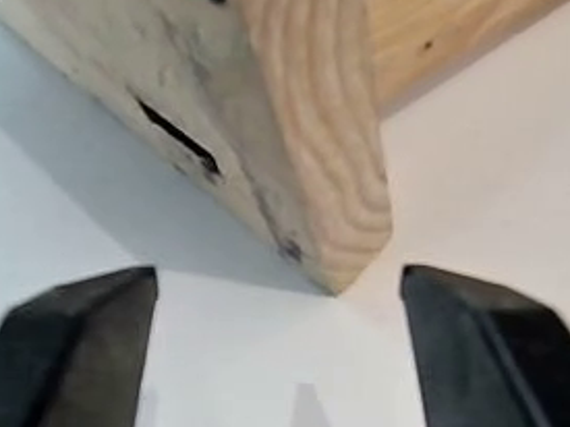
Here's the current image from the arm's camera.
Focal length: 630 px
Prompt: Is the spot at pixel (x=202, y=71) set back farther from the camera than the spot at pixel (x=50, y=239)? Write 1 for yes and 0 for no.
Response: 0

Prompt: Depth ordering question: the spot at pixel (x=195, y=63) in front of the spot at pixel (x=253, y=417) relative to the camera? Write 1 for yes and 0 for no.
Response: 1

Prompt: From where the camera sits, does the spot at pixel (x=262, y=69) lie nearer than the spot at pixel (x=498, y=3)? Write 1 for yes and 0 for no.
Response: 1

Prompt: I'd like the distance from the camera to the spot at pixel (x=253, y=369). I need it in mm. A rough figure will do.
Response: 161 mm

Prompt: If I drew a straight line from the spot at pixel (x=195, y=63) to the spot at pixel (x=253, y=417), how long would it be? I need it in mm. A rough figure will do.
Response: 85 mm

Prompt: Please compute the straight-line distance between the spot at pixel (x=202, y=71) and the spot at pixel (x=253, y=369). I need it in mm. A rough figure will do.
Response: 77 mm

Prompt: Determine the distance from the spot at pixel (x=262, y=69) to the spot at pixel (x=498, y=3). I need it in mm. A rough figure will do.
Response: 127 mm

